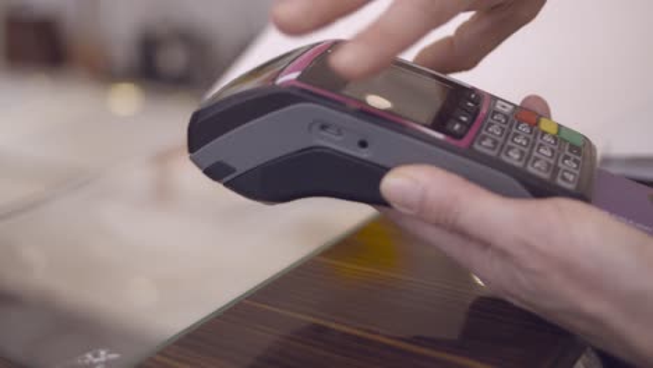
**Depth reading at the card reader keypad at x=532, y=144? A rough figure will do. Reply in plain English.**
Maybe 0.52 m.

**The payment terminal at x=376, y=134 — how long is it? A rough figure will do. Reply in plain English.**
Looks like 0.16 m.

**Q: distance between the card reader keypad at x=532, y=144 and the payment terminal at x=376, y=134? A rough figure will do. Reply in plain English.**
It's about 0.08 m.

